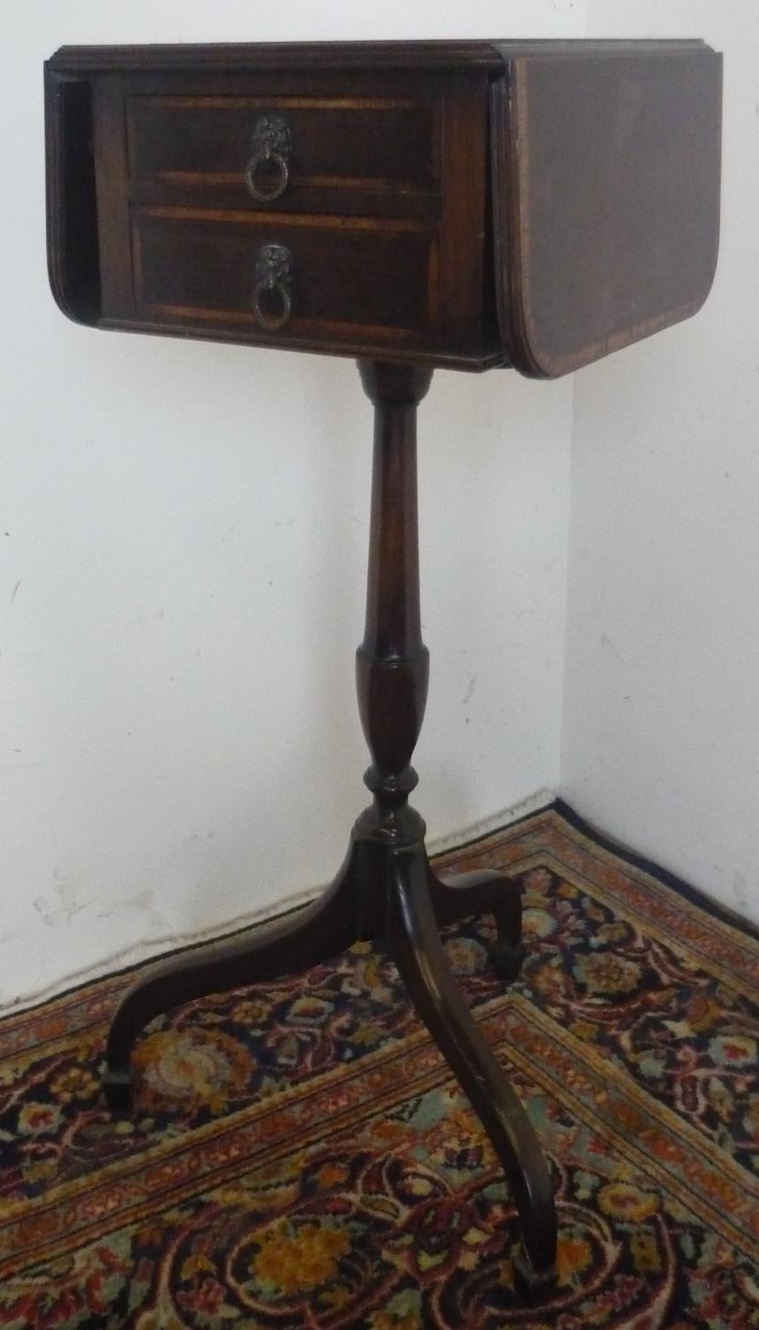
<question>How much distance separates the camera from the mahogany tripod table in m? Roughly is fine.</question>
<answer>1.1 metres</answer>
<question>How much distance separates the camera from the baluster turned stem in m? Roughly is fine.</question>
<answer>1.3 metres</answer>
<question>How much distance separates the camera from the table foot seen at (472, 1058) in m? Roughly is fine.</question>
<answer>1.3 metres</answer>
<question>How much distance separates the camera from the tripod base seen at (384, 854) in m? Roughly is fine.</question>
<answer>1.3 metres</answer>
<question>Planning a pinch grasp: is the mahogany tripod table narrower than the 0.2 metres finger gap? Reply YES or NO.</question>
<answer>NO</answer>
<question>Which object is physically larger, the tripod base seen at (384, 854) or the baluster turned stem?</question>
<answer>the tripod base</answer>
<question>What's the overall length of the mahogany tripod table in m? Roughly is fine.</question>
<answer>0.7 metres</answer>
